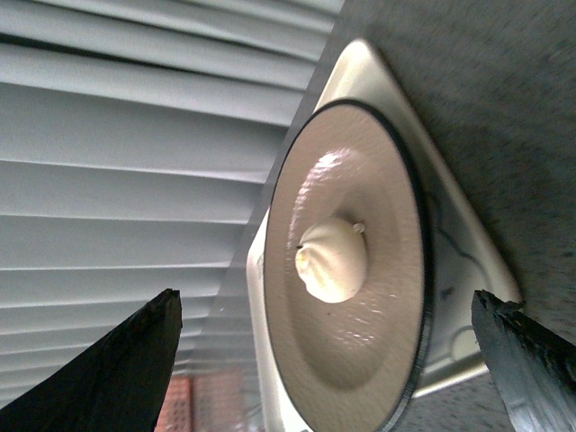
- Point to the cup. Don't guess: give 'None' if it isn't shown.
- None
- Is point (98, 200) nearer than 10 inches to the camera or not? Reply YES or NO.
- NO.
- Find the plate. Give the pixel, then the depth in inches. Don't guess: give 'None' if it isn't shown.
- (359, 172), 9.1 inches
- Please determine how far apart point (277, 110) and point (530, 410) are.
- 15.7 inches.
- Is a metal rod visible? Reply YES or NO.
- NO.
